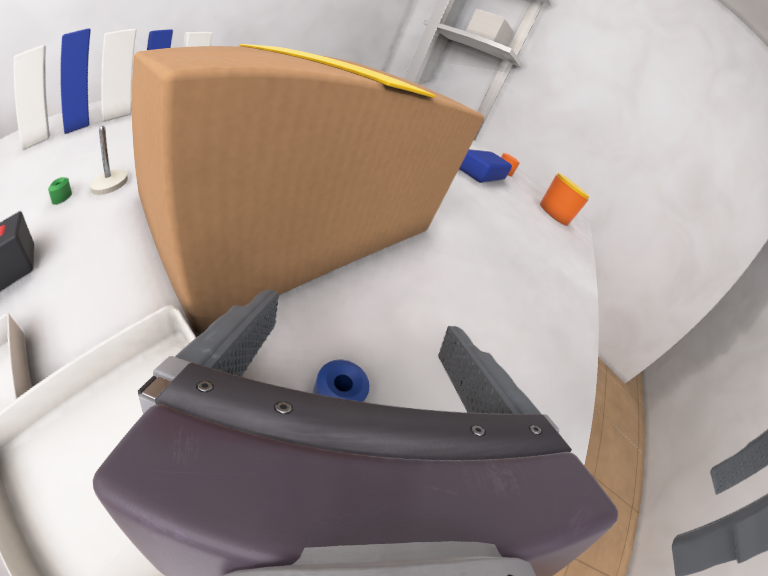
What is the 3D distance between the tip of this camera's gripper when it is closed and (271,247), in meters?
0.08

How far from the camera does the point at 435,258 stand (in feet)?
1.19

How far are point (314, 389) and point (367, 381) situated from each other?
37mm

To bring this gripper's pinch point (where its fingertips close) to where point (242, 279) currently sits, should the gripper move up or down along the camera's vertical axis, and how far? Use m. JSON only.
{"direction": "up", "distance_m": 0.031}

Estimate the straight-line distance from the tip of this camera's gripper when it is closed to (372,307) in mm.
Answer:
86

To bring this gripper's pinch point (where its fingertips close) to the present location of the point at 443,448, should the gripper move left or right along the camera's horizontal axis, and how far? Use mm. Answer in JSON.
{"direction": "right", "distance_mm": 28}

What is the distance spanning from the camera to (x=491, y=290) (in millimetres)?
357

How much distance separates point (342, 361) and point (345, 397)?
0.03 metres

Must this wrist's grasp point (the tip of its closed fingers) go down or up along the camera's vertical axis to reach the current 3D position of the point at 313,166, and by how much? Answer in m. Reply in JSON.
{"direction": "up", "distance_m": 0.101}

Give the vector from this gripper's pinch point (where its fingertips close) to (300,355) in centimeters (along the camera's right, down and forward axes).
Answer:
(-4.9, 2.7, 2.7)

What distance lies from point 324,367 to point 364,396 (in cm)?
3.3

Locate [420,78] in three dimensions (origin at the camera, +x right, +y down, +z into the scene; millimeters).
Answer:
(233, -1337, 1503)

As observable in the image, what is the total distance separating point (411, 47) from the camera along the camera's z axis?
1528 millimetres

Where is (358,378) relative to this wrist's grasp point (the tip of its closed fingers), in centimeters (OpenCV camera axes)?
(-0.3, 3.6, 0.3)

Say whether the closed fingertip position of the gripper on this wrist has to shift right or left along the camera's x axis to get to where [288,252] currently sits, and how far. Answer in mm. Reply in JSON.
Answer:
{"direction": "left", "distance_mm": 58}

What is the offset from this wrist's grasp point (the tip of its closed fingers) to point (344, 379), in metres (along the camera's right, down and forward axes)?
(-0.013, 0.039, 0.010)

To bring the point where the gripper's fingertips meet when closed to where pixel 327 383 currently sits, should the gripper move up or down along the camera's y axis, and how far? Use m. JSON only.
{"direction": "down", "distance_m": 0.036}

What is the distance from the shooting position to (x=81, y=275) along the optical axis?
166mm

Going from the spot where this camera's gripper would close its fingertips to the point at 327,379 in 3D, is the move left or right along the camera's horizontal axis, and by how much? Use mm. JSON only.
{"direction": "left", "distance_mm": 22}

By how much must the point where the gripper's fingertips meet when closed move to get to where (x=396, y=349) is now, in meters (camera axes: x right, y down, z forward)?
(0.025, 0.028, 0.062)
